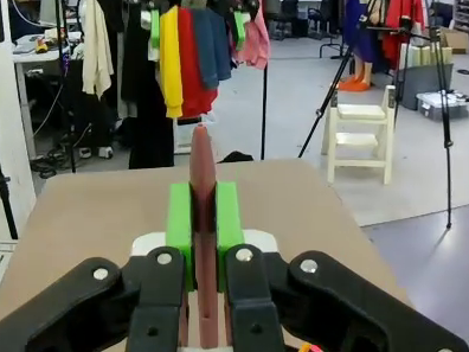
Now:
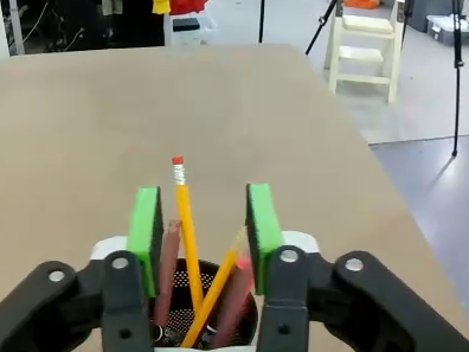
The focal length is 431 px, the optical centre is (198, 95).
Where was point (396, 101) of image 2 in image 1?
[391, 182]
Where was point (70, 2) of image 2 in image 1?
[77, 97]
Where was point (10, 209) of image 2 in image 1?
hidden
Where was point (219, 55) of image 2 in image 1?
[244, 172]
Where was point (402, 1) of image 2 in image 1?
[392, 88]
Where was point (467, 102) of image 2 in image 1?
[458, 175]
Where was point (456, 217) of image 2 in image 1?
[453, 285]
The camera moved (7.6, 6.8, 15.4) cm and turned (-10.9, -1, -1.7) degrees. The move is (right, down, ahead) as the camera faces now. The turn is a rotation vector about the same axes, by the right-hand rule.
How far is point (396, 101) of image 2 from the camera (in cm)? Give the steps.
In image 1: (391, 182)
Lens distortion: too large to triangulate
Estimated depth ≈ 250.2 cm
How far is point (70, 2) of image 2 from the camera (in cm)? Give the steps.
In image 1: (77, 97)
Lens distortion: too large to triangulate
Estimated depth ≈ 298.8 cm
